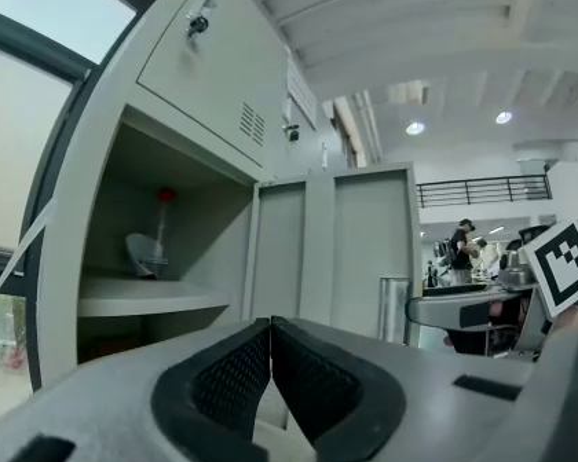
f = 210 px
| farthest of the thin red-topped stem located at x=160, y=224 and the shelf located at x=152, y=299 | the thin red-topped stem |
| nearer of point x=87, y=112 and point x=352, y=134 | point x=87, y=112 |
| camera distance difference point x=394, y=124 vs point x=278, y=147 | 179.6 inches |
